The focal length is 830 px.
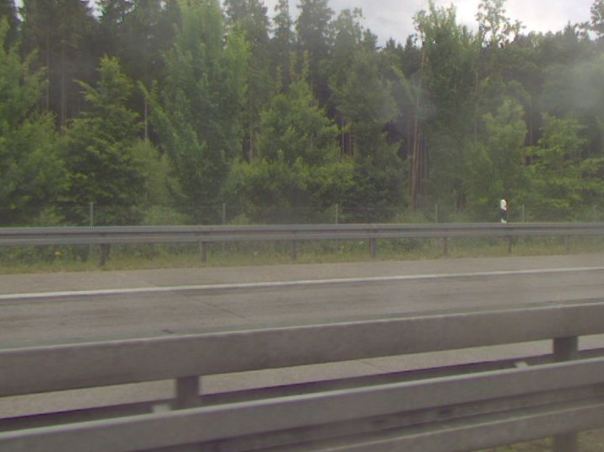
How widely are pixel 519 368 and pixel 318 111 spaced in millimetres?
18326

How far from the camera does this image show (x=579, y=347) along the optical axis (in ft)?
14.2

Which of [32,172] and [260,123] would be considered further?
[260,123]

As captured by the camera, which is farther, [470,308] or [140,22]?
[140,22]

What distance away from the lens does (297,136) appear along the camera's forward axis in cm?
2087

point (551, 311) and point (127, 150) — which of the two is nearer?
point (551, 311)

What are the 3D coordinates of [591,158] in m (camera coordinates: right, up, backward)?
(9.09, 2.06, -25.70)

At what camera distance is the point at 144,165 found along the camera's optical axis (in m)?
19.0

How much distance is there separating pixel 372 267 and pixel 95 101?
7839mm

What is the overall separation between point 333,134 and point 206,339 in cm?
1850

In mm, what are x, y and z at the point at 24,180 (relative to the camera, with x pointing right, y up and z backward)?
(-5671, 903, -17215)

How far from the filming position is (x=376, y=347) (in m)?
3.49

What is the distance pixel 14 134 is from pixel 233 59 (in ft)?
16.7

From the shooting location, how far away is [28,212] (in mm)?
17802

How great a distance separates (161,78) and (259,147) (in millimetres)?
3073

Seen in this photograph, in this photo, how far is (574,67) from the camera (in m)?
63.3

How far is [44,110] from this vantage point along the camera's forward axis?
58.9ft

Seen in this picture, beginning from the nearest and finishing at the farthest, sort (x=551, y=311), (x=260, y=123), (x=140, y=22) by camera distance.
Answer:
(x=551, y=311), (x=260, y=123), (x=140, y=22)

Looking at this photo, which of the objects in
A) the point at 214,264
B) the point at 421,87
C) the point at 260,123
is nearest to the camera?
the point at 214,264

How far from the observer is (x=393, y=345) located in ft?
11.5

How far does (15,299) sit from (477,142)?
16.4 m

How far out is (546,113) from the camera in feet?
85.8

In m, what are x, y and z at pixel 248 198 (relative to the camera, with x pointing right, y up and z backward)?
(-1.37, 0.70, -21.72)
